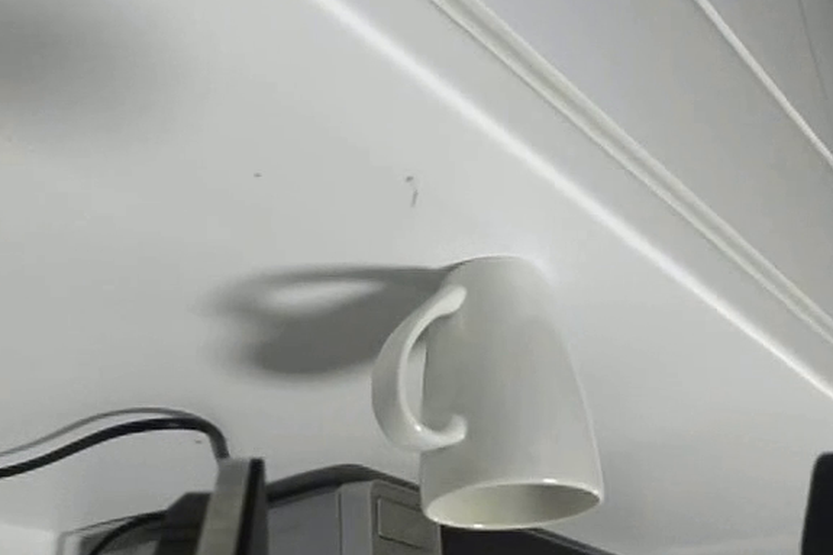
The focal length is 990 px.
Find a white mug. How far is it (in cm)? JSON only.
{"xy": [510, 477], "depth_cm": 36.6}
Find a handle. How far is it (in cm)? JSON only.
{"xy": [407, 434], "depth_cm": 36.4}
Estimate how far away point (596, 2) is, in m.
0.465
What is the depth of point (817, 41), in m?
0.877
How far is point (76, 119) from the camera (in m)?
0.326
